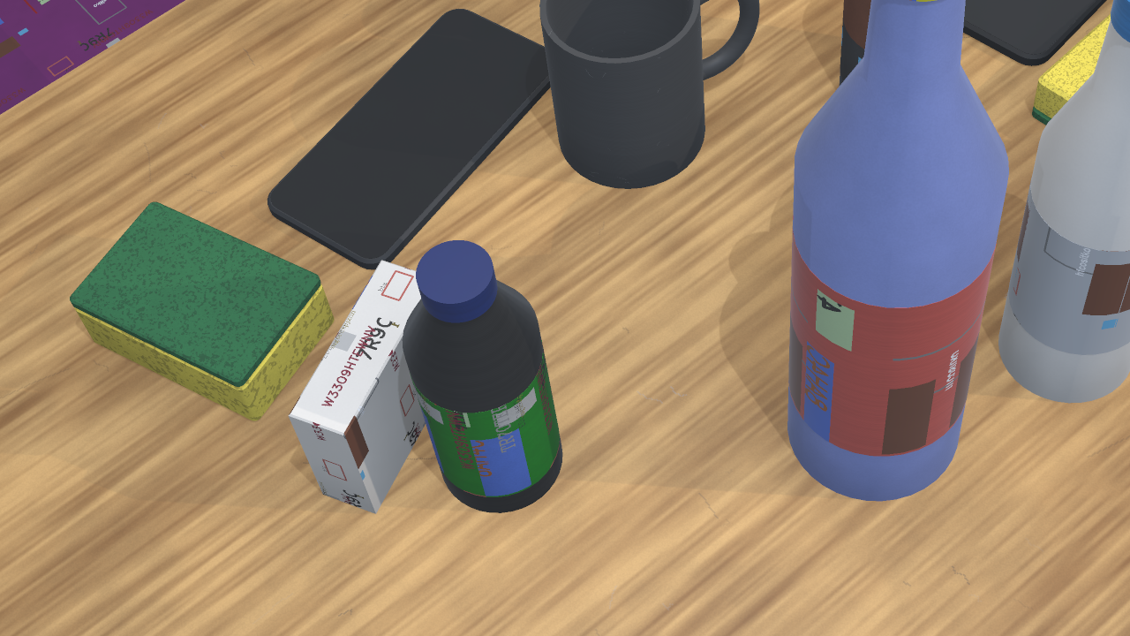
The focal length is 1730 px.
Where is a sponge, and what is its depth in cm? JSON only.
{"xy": [204, 309], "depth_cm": 79.8}
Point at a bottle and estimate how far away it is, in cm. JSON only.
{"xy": [482, 382], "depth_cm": 68.0}
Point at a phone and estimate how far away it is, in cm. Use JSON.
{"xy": [412, 139], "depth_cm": 88.2}
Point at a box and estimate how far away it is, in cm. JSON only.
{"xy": [364, 397], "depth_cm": 72.2}
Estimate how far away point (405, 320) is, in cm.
74.2
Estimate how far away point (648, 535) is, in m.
0.753
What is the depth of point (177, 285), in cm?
80.7
